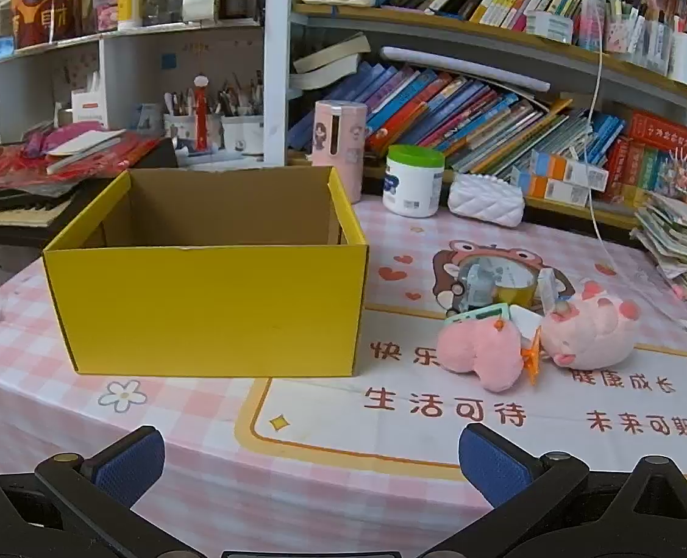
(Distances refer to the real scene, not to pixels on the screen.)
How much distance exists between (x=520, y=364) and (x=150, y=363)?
0.306 m

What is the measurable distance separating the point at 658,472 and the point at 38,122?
1444mm

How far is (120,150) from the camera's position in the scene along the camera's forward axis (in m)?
0.750

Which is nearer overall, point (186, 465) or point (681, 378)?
point (186, 465)

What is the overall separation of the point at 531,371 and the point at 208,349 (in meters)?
0.270

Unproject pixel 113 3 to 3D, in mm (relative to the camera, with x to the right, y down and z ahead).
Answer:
(-484, -617, 768)

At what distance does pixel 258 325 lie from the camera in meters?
0.336

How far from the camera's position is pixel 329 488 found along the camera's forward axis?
0.914 feet

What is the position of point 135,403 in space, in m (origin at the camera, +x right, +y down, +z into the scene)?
(-0.161, 0.095, 0.319)

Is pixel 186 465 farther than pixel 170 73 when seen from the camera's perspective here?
No

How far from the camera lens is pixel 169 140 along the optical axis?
0.838m

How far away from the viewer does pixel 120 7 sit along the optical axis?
755 millimetres

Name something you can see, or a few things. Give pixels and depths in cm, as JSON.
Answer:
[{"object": "pink plush duck", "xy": [478, 353], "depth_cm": 36.8}, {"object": "pink plush pig", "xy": [591, 324], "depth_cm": 37.4}]

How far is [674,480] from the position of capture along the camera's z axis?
0.230 ft

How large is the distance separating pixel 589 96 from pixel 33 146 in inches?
44.51

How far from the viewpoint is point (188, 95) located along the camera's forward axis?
0.996 meters

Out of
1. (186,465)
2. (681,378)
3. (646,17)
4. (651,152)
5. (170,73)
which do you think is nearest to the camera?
(186,465)

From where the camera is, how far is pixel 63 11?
77.1 cm
